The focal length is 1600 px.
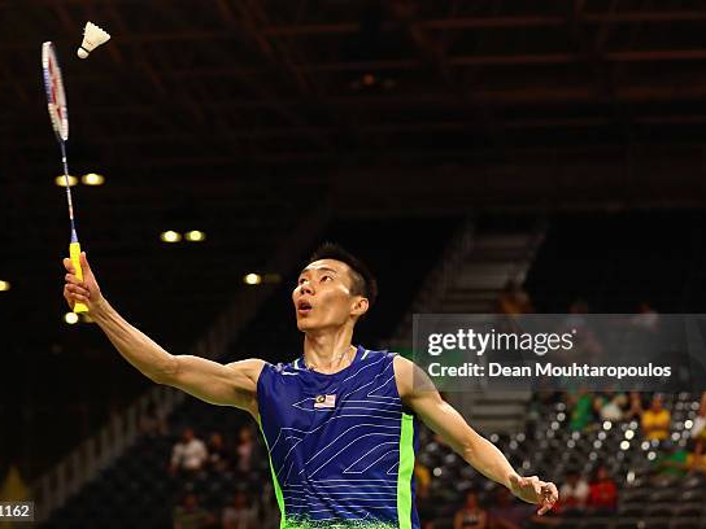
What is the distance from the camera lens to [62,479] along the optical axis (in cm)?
2270

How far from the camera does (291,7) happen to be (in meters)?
21.2

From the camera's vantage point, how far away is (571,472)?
58.6 feet

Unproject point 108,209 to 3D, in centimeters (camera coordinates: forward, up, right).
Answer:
(3203, 111, -490)

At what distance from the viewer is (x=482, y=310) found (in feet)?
84.0

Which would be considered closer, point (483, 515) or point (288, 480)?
point (288, 480)

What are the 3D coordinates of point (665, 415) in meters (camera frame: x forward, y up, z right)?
(17.73, -1.67, 3.45)

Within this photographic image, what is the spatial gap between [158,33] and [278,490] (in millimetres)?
16603

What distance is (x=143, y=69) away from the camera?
22713 mm

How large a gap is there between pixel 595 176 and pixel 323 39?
21.5ft

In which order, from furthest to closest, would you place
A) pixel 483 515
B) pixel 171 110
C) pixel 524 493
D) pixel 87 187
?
pixel 87 187 > pixel 171 110 > pixel 483 515 > pixel 524 493

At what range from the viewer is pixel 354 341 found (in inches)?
955

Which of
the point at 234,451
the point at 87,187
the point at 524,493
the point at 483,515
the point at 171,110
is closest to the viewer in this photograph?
the point at 524,493

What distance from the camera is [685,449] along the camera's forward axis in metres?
17.8

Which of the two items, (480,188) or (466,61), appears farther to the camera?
(480,188)

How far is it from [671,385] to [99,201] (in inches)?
860

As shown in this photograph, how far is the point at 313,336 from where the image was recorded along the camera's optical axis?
218 inches

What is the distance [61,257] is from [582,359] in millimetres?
23895

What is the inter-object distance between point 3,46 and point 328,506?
17456 mm

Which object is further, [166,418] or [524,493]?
[166,418]

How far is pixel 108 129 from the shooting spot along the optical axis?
26.9 m

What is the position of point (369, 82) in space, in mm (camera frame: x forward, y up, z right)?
(20143, 2296, 204)

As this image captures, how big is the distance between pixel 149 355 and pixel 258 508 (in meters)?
14.5
